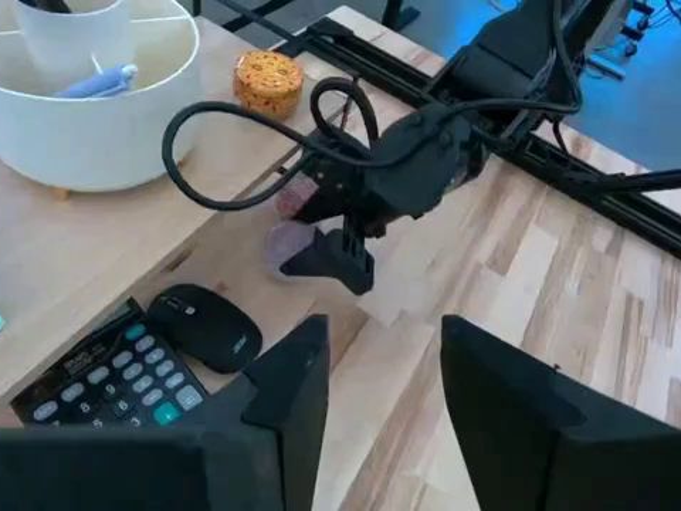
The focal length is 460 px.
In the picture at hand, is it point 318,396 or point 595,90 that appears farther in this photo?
point 595,90

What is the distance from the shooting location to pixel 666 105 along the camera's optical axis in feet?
9.748

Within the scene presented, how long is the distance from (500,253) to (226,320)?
0.372 meters

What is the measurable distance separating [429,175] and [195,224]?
17.5 cm

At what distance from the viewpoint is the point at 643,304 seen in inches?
24.47

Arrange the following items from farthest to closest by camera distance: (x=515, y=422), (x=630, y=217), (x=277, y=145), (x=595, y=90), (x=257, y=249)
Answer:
(x=595, y=90)
(x=630, y=217)
(x=257, y=249)
(x=277, y=145)
(x=515, y=422)

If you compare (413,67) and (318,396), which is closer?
(318,396)

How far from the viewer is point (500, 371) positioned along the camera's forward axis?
7.5 cm

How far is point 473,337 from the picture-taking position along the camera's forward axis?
0.091 meters

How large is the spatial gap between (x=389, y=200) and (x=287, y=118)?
14.7 centimetres

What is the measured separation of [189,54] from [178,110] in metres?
0.048

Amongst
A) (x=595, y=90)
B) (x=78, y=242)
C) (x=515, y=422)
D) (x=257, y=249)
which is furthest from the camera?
(x=595, y=90)

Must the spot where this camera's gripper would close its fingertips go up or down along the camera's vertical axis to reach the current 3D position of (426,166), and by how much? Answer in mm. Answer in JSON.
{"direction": "up", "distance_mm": 84}

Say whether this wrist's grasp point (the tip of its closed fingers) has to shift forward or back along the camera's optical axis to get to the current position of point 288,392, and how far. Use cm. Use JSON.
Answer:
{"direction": "back", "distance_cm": 4.1}

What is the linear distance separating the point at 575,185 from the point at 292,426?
0.771 meters

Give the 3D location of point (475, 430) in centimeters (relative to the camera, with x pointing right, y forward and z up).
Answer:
(2.5, 8.3, -3.2)

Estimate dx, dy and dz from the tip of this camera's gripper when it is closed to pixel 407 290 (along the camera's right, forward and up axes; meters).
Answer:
(0.068, 0.432, -0.021)

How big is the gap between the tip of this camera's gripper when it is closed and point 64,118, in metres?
0.252

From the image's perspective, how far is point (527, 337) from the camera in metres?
0.539

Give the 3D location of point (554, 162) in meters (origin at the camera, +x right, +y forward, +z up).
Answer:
(0.349, 0.746, 0.152)

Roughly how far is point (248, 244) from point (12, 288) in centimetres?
26.9

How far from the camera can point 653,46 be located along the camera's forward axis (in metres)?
3.537

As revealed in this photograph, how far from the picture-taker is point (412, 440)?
1.416ft

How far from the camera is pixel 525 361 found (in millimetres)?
80

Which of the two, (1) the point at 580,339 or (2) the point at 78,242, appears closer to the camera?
(2) the point at 78,242

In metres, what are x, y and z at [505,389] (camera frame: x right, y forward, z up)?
(0.026, 0.071, -0.021)

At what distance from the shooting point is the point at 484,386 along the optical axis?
3.10 inches
